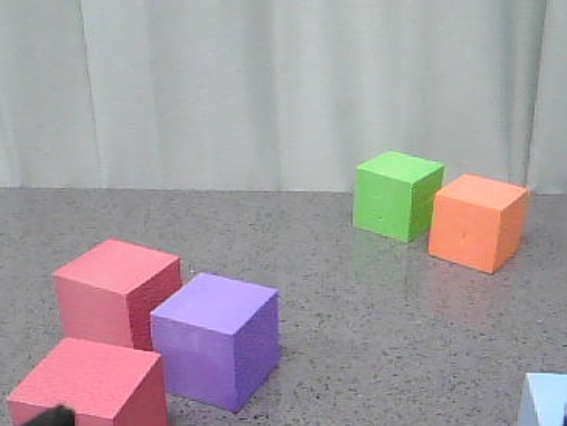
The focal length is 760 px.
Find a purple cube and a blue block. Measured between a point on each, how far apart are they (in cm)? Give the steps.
Purple cube: pixel (215, 331), depth ≈ 45.8 cm
Blue block: pixel (547, 394), depth ≈ 41.4 cm
Offset across the image ≈ 19.1 cm
Depth offset = 45.8 - 41.4 = 4.4 cm
Straight-line distance = sqrt(offset across the image^2 + depth offset^2) = sqrt(19.1^2 + 4.4^2) = 19.6 cm
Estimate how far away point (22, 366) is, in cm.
52.1
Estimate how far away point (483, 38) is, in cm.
72.6
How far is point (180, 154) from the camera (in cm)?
77.2
